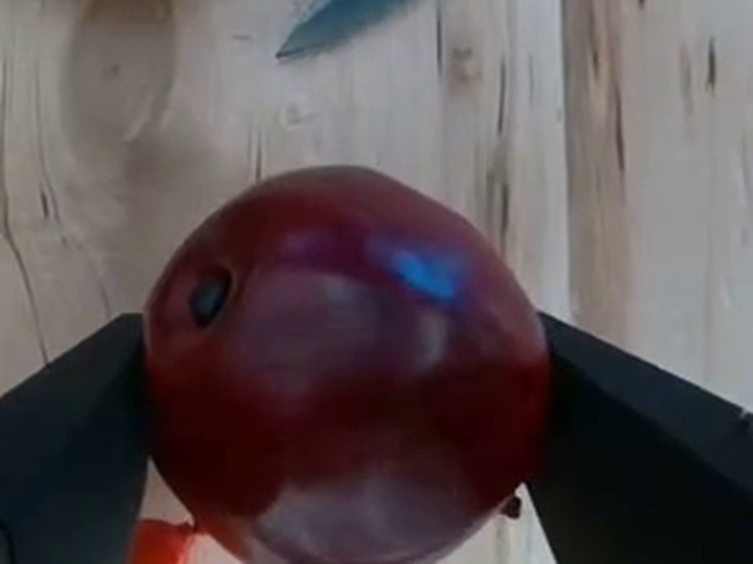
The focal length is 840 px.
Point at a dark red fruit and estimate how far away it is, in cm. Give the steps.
Position in the image: (342, 373)
Edge pixels: (194, 235), (483, 524)
Apparent size = sqrt((483 - 194)^2 + (524 - 235)^2) = 409 px
Physical size: about 4.4 cm
Depth = focal length * physical size / apparent size = 840 * 4.4 / 409 = 9.0 cm
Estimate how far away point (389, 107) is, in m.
0.125
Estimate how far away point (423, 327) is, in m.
0.085
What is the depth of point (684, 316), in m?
0.124
